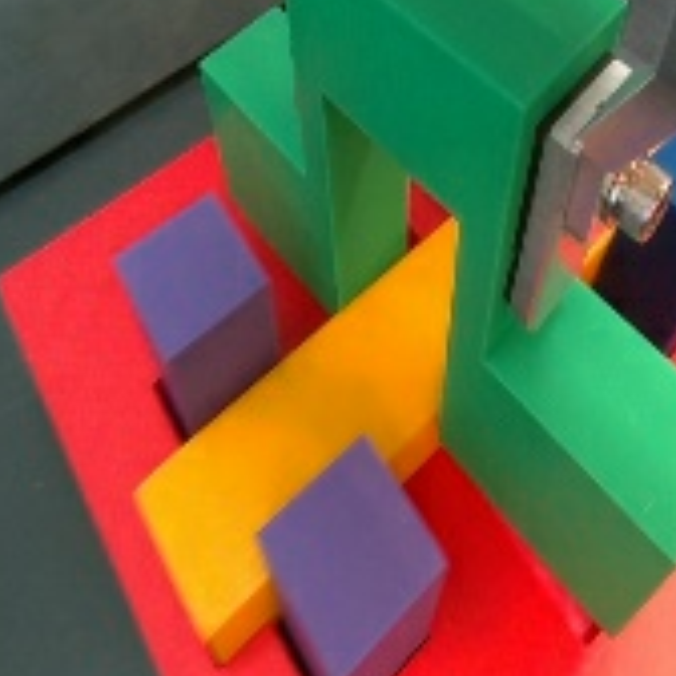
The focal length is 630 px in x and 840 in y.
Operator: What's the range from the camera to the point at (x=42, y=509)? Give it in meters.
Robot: Roughly 0.257 m.
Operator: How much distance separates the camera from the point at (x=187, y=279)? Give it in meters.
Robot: I'd say 0.165 m.
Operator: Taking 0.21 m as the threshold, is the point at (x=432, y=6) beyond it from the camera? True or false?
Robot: false
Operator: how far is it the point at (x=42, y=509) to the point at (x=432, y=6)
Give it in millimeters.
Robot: Straight line: 219 mm.
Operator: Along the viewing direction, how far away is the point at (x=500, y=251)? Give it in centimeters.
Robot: The point at (x=500, y=251) sits about 12.1 cm away.
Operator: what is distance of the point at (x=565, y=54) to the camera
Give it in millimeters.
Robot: 104 mm.
